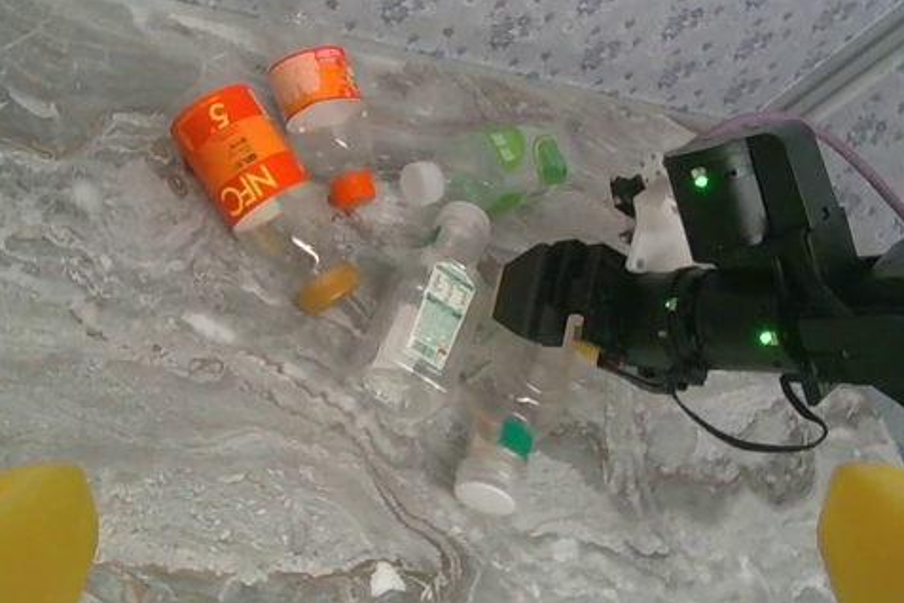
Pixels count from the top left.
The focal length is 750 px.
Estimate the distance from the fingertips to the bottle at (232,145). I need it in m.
It measures 0.393m.
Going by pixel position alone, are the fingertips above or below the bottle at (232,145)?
The fingertips appear below the bottle at (232,145) in the image.
